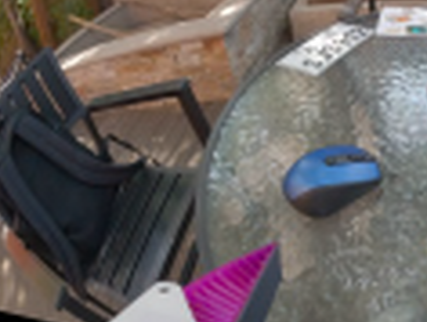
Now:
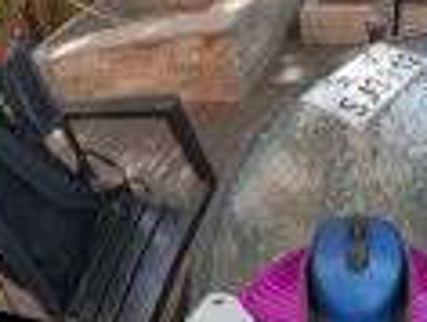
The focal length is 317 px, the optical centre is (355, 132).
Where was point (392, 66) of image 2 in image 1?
[344, 37]
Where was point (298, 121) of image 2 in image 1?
[275, 75]
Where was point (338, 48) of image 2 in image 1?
hidden
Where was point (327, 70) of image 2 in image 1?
[297, 44]
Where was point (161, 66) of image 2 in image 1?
[165, 71]
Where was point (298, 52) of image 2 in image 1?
hidden
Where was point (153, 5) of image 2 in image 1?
[151, 17]
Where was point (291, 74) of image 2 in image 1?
hidden
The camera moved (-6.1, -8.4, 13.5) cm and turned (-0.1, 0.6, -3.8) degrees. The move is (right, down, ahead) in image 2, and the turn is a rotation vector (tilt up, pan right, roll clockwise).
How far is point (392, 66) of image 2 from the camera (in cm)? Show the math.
In image 1: (344, 37)
Lens distortion: small
Corrected for the turn = (344, 37) rotated by (0.1, -0.6, 3.8) degrees = (347, 36)
Shift in x = 347 - 392 = -45 px
Pixels from centre = 347 - 355 = -8 px
Depth = (focal length * move right - pixels from centre * move ahead) / shift = (317 * (-6.1) - (-8) * 13.5) / (-45) = (-1933.7 - (-108)) / (-45) = -1825.7 / (-45) = 40.6 cm
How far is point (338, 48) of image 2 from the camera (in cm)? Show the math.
In image 1: hidden, so can't triangulate
Depth by eye ≈ 203.4 cm
